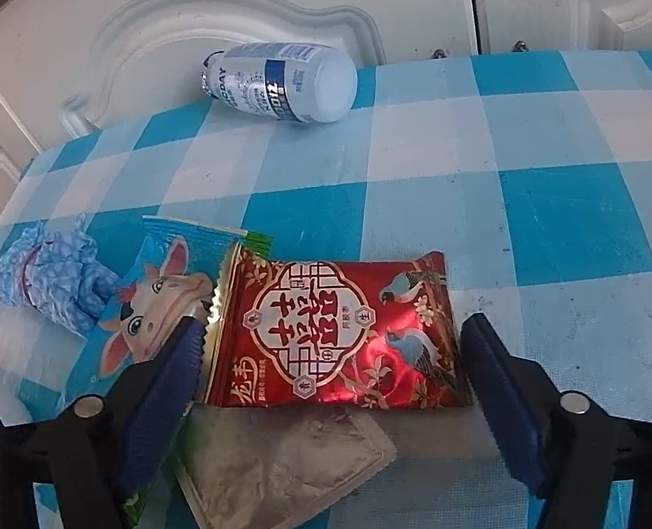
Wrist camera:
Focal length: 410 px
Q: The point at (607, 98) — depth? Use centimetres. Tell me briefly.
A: Close to 16.3 centimeters.
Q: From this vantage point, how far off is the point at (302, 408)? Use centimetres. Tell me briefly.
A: It's about 11.5 centimeters away.
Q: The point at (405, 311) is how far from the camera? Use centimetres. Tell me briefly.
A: About 11.6 centimeters from the camera.
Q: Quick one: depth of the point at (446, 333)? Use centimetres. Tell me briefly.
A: I'd estimate 11.7 centimeters.
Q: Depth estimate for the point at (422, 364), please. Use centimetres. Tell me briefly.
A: Somewhere near 11.2 centimeters.
